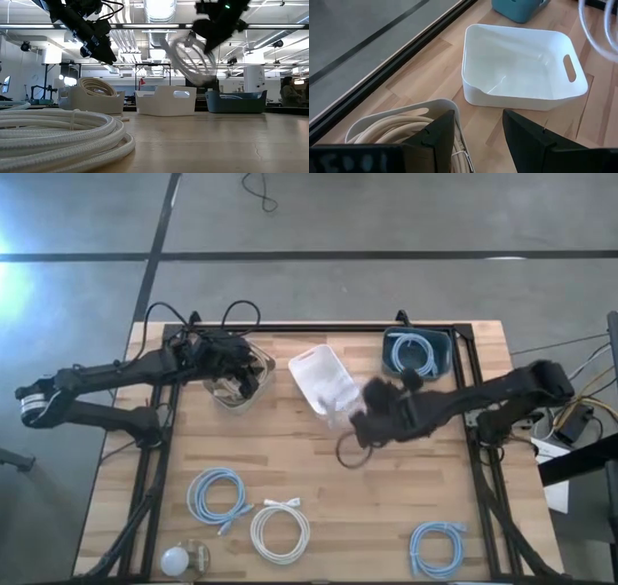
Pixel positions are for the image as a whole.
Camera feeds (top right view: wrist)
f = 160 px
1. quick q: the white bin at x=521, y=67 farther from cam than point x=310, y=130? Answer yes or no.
Yes.
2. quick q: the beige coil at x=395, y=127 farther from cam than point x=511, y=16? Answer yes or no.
No.
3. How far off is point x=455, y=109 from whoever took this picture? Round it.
Somewhere near 21 cm.
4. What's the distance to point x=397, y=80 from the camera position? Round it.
Looks like 32 cm.
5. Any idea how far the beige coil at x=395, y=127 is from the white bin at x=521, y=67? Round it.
Approximately 28 cm.
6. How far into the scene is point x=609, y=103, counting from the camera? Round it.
Somewhere near 31 cm.
